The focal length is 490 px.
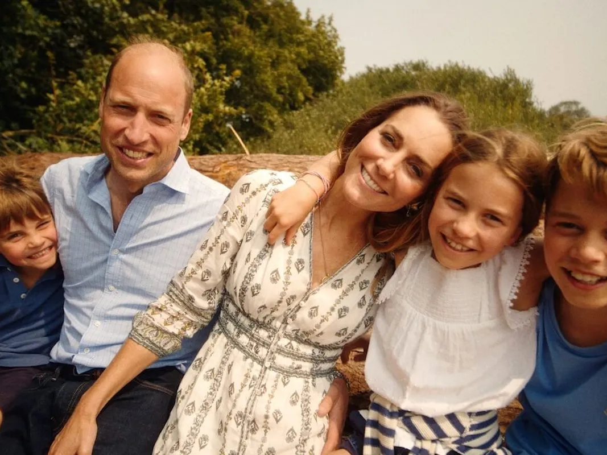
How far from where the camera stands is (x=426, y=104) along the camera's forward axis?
1.74 m

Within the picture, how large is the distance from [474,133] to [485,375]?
837 mm

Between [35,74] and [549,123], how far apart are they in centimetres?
758

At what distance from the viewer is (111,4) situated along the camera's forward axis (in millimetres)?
6388

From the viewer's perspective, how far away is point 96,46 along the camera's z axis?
704 centimetres

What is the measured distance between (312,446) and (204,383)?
1.51 ft

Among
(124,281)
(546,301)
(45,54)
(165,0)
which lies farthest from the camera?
(165,0)

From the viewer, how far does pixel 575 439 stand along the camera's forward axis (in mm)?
1657

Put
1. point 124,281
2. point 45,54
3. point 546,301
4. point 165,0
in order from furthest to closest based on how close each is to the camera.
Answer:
point 165,0 → point 45,54 → point 124,281 → point 546,301

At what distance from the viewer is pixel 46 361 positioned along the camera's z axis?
233cm

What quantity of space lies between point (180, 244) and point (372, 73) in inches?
429

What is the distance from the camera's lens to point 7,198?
2.19 metres

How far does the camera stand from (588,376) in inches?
63.5

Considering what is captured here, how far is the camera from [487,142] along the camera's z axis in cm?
161

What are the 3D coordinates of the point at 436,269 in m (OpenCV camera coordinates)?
(0.48, 0.15, 1.76)

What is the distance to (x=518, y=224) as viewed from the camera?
1642mm

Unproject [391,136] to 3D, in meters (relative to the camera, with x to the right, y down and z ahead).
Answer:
(0.31, -0.32, 1.70)

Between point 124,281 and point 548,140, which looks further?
point 548,140

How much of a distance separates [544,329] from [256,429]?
3.52ft

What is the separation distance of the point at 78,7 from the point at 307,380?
6.51 metres

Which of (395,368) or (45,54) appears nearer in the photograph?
(395,368)

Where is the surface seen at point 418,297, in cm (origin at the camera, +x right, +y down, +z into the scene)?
(42, 25, 177)

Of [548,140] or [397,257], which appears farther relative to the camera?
[548,140]
